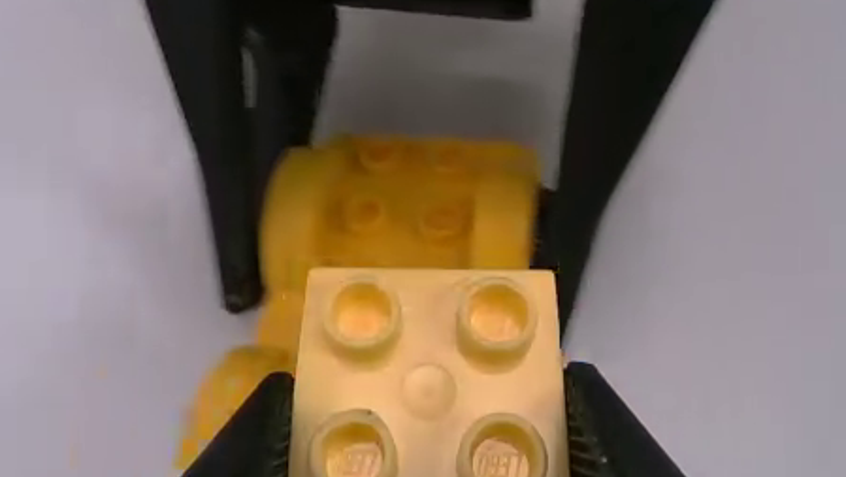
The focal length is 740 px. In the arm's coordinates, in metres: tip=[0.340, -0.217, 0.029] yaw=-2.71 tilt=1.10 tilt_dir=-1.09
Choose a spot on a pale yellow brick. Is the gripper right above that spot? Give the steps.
Pale yellow brick: pixel (428, 393)
Where the gripper would land: (428, 411)
Offset right in the picture ≈ 0.000 m
Offset up in the picture ≈ 0.001 m
Picture right, in the arm's axes = (cos(yaw), sin(yaw)) = (cos(-2.71), sin(-2.71)) = (-0.908, -0.418)
Picture up, in the arm's axes = (-sin(yaw), cos(yaw)) = (0.418, -0.908)
Move = offset right × picture right + offset up × picture up = 0.000 × (-0.908, -0.418) + 0.001 × (0.418, -0.908) = (0.000, -0.001) m
New position = tip + move = (0.340, -0.217) + (0.000, -0.001) = (0.340, -0.218) m
Distance to move = √(0.000² + (-0.001)²) = 0.001 m
Lined up (within 0.02 m)? 0.001 < 0.02, so yes
